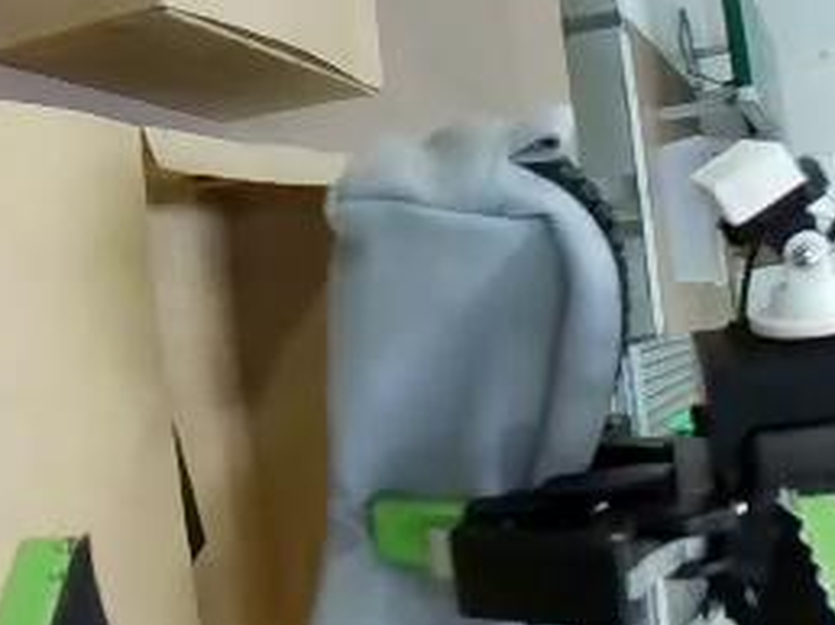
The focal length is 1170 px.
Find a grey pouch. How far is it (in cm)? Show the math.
Pixel: (477, 286)
Edge pixels: (332, 413), (603, 425)
Apparent size = √((603 − 332)² + (425 − 413)²) = 271 px
Actual size ≈ 8.6 cm
Distance from the camera = focal length × actual size ÷ apparent size = 1170 × 8.6 ÷ 271 = 37.1 cm
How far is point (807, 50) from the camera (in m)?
3.444
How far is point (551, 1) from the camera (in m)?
1.194
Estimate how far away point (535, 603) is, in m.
0.333
